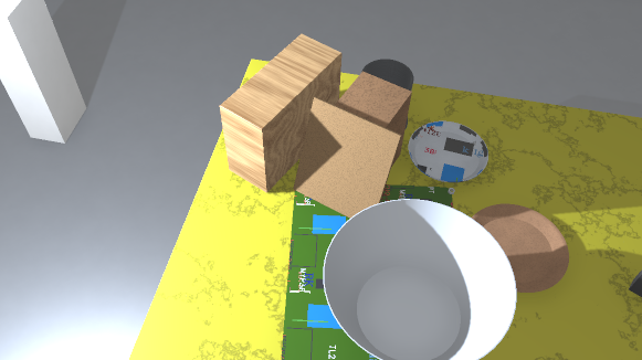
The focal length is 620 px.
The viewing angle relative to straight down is 37°.
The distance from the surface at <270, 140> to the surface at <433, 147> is 30 centimetres.
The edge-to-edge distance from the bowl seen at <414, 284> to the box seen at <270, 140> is 17 centimetres.
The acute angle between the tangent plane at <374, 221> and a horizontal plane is 65°.
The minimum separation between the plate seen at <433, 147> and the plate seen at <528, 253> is 5 centimetres.
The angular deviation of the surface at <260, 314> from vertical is 90°.
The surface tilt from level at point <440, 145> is 0°.
